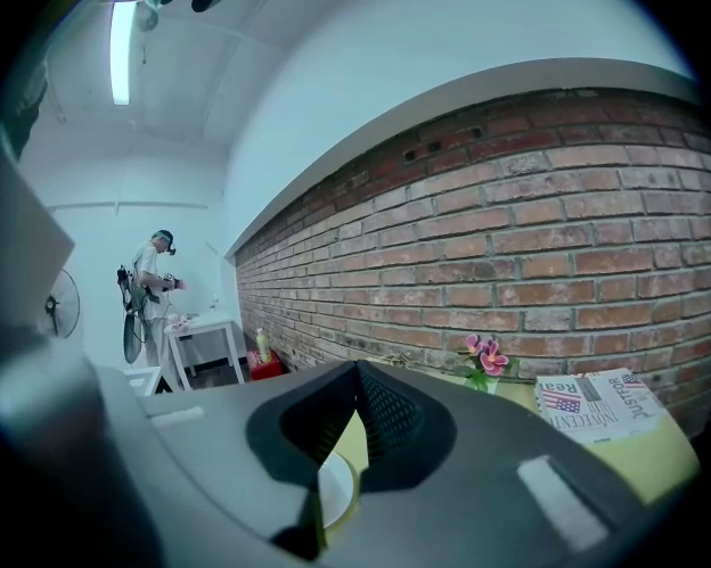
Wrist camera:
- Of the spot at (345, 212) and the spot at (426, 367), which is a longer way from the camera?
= spot at (345, 212)
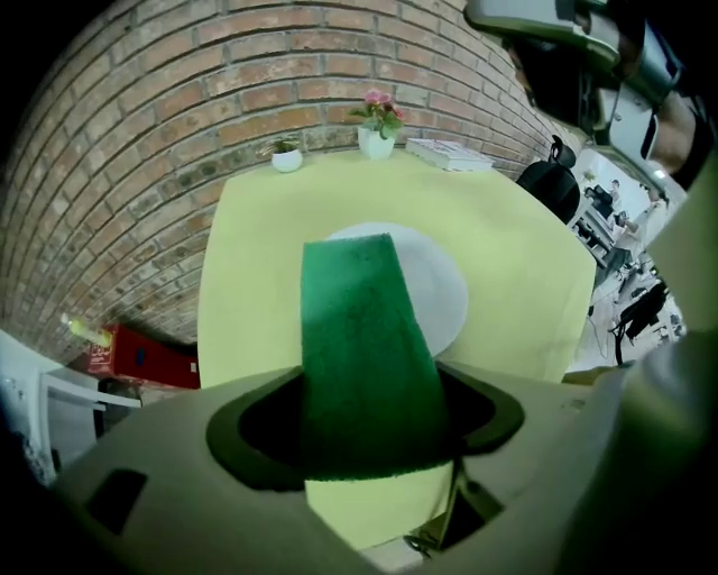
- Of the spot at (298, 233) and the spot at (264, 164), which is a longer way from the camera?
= spot at (264, 164)
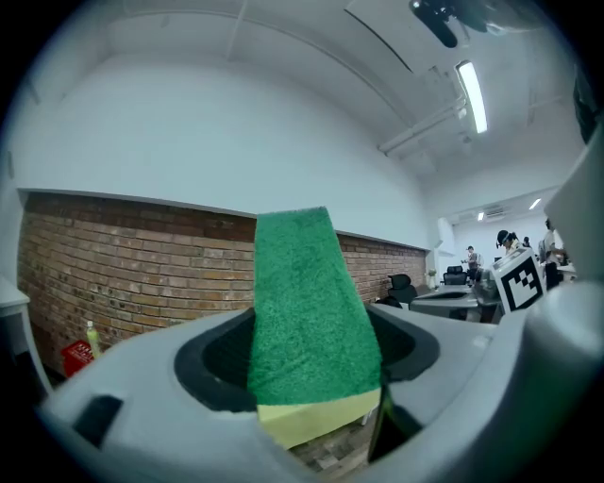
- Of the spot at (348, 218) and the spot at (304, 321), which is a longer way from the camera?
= spot at (348, 218)
